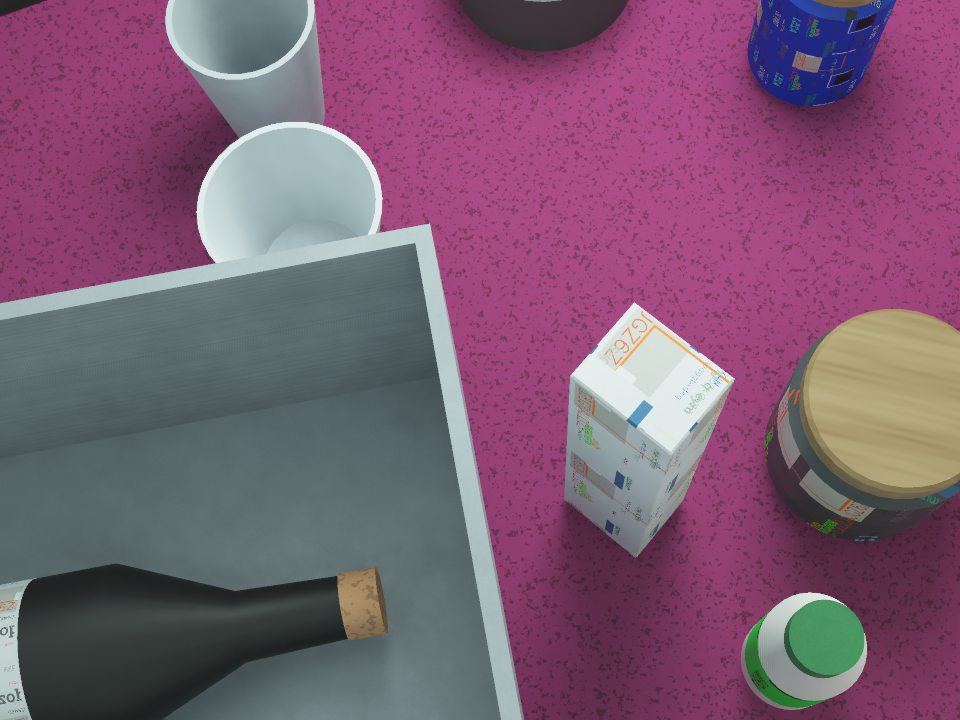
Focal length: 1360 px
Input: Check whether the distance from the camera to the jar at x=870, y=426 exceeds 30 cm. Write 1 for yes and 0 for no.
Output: 1
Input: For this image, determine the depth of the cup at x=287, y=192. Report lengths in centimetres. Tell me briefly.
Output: The cup at x=287, y=192 is at a depth of 68.7 cm.
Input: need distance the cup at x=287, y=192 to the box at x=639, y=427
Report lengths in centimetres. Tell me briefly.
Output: The straight-line distance between the cup at x=287, y=192 and the box at x=639, y=427 is 28.8 cm.
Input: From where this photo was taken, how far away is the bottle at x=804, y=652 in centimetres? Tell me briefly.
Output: In camera coordinates, the bottle at x=804, y=652 has a depth of 54.5 cm.
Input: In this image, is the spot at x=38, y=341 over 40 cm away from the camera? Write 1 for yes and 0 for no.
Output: 1
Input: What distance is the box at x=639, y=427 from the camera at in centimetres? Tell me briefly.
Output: The camera is separated from the box at x=639, y=427 by 46.7 cm.
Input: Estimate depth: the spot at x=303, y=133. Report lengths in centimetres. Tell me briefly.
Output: From the viewpoint of this photo, the spot at x=303, y=133 is 64.7 cm away.
